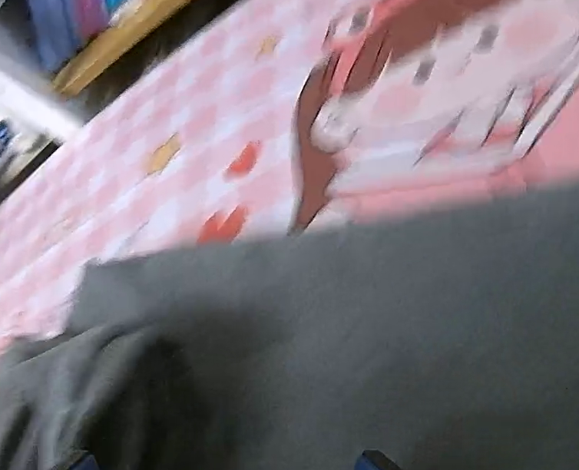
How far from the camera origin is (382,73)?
29.4 cm

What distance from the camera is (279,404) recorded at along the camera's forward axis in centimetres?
20.1

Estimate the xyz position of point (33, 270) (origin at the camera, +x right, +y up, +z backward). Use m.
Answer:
(-0.226, -0.027, -0.474)

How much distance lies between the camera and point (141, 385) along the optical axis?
198mm

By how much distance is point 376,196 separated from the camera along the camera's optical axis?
25.0 cm

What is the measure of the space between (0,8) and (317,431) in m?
0.604

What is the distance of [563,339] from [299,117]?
0.688ft

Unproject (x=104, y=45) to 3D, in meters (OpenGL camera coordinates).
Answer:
(-0.184, 0.202, -0.554)

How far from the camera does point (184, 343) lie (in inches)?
9.17

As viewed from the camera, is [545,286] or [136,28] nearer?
[545,286]

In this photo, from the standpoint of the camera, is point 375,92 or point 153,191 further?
point 153,191

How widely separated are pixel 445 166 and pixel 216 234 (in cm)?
13.4

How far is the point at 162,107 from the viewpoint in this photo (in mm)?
461

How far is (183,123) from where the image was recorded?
16.48 inches

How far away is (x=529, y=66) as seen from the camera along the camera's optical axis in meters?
0.230

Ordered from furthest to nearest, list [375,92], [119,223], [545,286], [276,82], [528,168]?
[119,223] → [276,82] → [375,92] → [528,168] → [545,286]

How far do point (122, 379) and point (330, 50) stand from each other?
0.770 feet

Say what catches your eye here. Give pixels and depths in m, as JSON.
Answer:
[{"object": "dark grey cloth", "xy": [510, 352], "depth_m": 0.159}]
